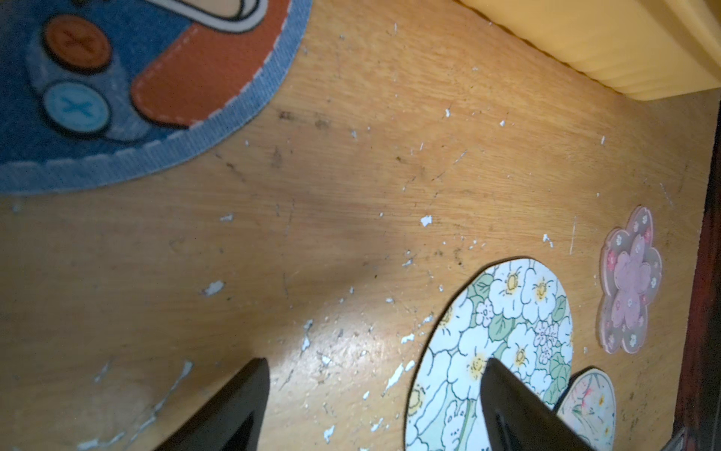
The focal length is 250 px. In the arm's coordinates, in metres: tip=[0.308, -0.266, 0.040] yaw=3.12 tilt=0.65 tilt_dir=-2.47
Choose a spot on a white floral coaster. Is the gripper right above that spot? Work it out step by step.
White floral coaster: at (507, 332)
Spot straight below the gripper: (334, 335)
Error right in the image ≈ 0.133 m
Error up in the image ≈ -0.028 m
Image right, in the arm's axes = (cos(yaw), sin(yaw)) = (cos(3.12), sin(3.12)) = (-1.000, 0.022)
Image up, in the arm's axes = (-sin(yaw), cos(yaw)) = (-0.022, -1.000)
Move = error right * image right + error up * image up = 0.133 * (-1.000, 0.022) + (-0.028) * (-0.022, -1.000) = (-0.132, 0.031) m
Goal = tip + move = (0.308, -0.266) + (-0.132, 0.031) = (0.176, -0.235) m
Distance to move = sqrt((-0.132)^2 + 0.031^2) = 0.136 m
Lined up (within 0.02 m)? 0.136 >= 0.02, so no
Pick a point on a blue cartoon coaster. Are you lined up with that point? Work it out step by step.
Blue cartoon coaster: at (116, 98)
Spot straight below the gripper: (334, 335)
Error right in the image ≈ -0.071 m
Error up in the image ≈ 0.088 m
Image right, in the arm's axes = (cos(yaw), sin(yaw)) = (cos(3.12), sin(3.12)) = (-1.000, 0.022)
Image up, in the arm's axes = (-sin(yaw), cos(yaw)) = (-0.022, -1.000)
Move = error right * image right + error up * image up = -0.071 * (-1.000, 0.022) + 0.088 * (-0.022, -1.000) = (0.069, -0.090) m
Goal = tip + move = (0.308, -0.266) + (0.069, -0.090) = (0.377, -0.356) m
Distance to move = sqrt(0.069^2 + (-0.090)^2) = 0.113 m
Lined up (within 0.02 m)? 0.113 >= 0.02, so no
